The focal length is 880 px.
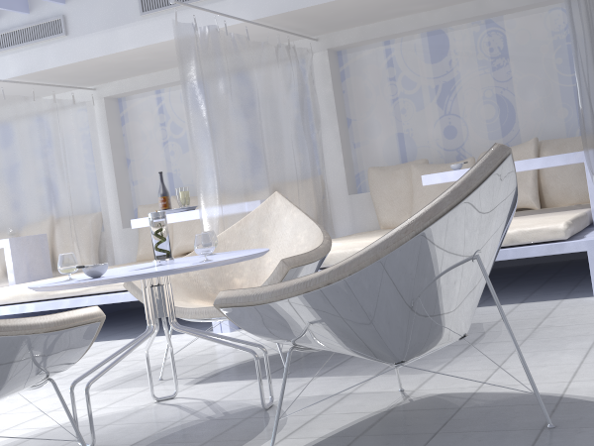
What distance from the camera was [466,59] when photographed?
21.9 ft

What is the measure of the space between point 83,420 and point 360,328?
1.51m

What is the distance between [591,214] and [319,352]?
210cm

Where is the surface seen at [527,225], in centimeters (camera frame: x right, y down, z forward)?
(120, 1, 449)

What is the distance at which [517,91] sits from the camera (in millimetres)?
6529

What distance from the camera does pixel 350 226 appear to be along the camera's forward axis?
7.00m

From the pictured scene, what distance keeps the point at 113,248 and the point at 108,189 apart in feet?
1.74

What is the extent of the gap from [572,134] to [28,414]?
4.39 m

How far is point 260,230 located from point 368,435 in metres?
1.92

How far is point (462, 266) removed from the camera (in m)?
2.33

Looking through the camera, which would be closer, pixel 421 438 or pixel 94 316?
pixel 421 438

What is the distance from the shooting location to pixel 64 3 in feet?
22.3

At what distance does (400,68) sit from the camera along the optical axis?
6922 mm

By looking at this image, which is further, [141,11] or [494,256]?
[141,11]

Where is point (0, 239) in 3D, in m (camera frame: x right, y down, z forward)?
(-2.23, 0.12, 6.82)

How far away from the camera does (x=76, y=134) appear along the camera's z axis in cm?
770

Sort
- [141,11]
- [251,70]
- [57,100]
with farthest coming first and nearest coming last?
[57,100] → [141,11] → [251,70]

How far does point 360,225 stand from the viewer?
6961 millimetres

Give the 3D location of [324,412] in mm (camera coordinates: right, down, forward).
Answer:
(89, 609, 2848)

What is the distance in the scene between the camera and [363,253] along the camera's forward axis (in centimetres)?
216

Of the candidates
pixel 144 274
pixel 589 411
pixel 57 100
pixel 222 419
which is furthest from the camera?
pixel 57 100

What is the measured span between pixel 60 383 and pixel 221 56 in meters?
2.26

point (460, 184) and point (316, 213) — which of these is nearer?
point (460, 184)
